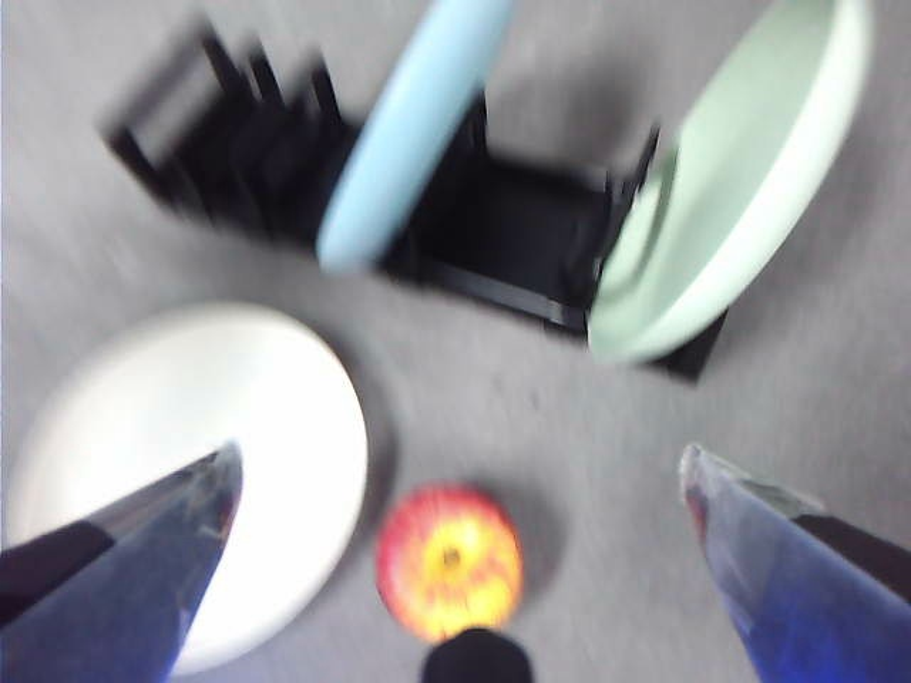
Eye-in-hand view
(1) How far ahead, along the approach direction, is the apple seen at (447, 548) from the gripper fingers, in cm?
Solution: 12.2 cm.
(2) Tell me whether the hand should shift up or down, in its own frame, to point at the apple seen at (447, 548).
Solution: Down.
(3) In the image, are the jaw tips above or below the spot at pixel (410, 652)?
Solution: Above.
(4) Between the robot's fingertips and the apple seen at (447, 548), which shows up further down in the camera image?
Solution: The apple seen at (447, 548).
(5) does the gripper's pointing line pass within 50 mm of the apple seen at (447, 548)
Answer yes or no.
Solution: No.
